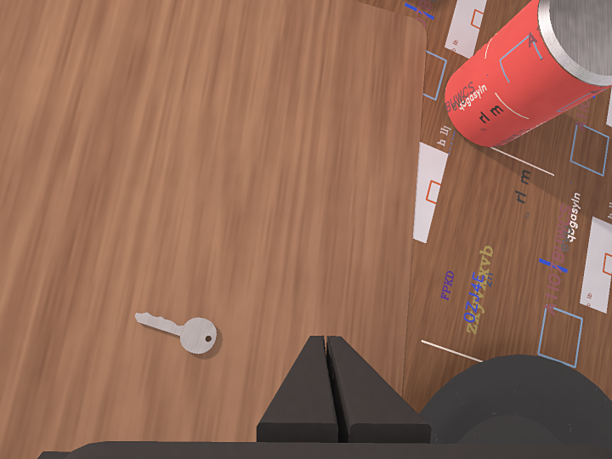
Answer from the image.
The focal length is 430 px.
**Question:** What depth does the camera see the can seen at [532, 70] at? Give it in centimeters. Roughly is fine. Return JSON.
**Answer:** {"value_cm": 26}

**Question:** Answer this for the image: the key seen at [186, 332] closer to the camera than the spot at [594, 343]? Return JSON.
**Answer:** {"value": true}

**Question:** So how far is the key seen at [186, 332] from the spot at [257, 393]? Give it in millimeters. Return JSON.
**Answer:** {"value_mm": 61}

